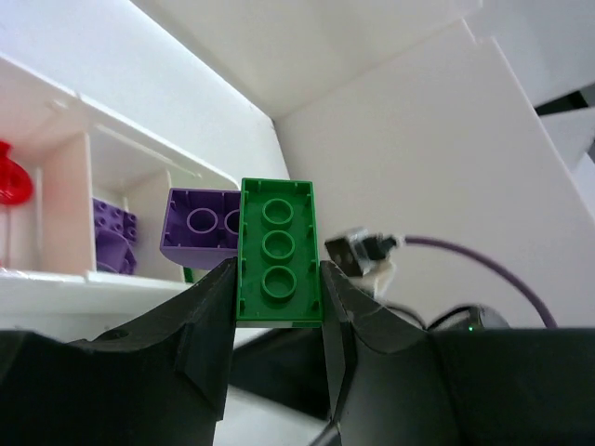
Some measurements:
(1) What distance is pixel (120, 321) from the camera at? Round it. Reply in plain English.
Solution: Approximately 0.32m.
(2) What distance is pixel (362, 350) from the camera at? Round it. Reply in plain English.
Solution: Approximately 0.07m.
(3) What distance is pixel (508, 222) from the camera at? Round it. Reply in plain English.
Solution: Approximately 0.72m.
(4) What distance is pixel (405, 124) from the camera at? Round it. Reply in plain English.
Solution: Approximately 0.84m.
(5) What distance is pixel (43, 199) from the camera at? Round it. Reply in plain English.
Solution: Approximately 0.29m.
